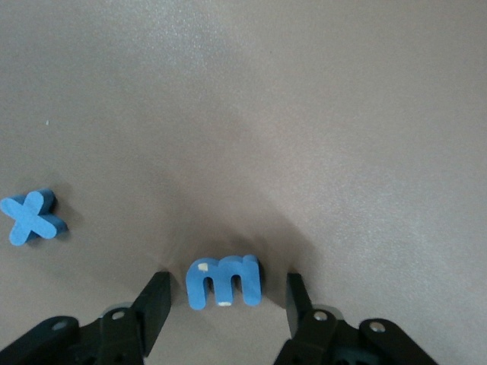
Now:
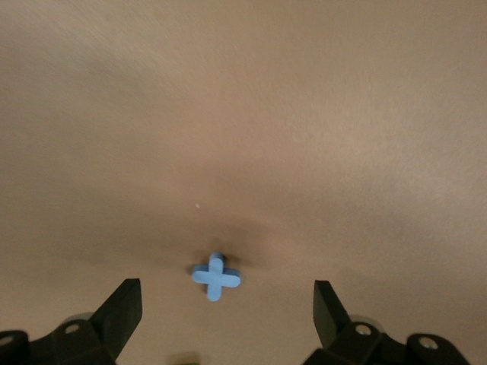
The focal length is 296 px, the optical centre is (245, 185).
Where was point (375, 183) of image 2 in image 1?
[265, 190]
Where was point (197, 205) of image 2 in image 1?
[48, 122]
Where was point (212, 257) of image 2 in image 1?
[36, 190]
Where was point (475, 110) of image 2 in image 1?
[411, 155]
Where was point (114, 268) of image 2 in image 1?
out of view
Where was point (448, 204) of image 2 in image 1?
[344, 256]
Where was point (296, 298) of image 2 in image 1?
[122, 290]
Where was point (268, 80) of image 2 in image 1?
[185, 12]
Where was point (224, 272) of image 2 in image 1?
[41, 214]
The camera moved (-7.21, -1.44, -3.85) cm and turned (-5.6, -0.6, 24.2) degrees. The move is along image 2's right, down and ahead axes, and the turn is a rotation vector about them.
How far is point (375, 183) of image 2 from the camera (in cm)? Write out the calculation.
In image 1: (265, 190)
Lens distortion: small
Without the rotation = (265, 190) rotated by (5.6, 0.6, -24.2) degrees = (262, 153)
Shift in x = 262 − 375 = -113 px
Pixels from centre = 262 − 245 = 17 px
Depth = (focal length × move right − pixels from centre × move ahead) / shift = (296 × (-7.21) − 17 × (-3.85)) / (-113) = (-2134.16 − (-65.45)) / (-113) = -2068.71 / (-113) = 18.3 cm
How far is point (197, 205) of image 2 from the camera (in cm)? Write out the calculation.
In image 1: (48, 122)
Lens distortion: small
Without the rotation = (48, 122) rotated by (5.6, 0.6, -24.2) degrees = (36, 180)
Shift in x = 36 − 197 = -161 px
Pixels from centre = 36 − 245 = -209 px
Depth = (focal length × move right − pixels from centre × move ahead) / shift = (296 × (-7.21) − (-209) × (-3.85)) / (-161) = (-2134.16 − 804.65) / (-161) = -2938.81 / (-161) = 18.3 cm
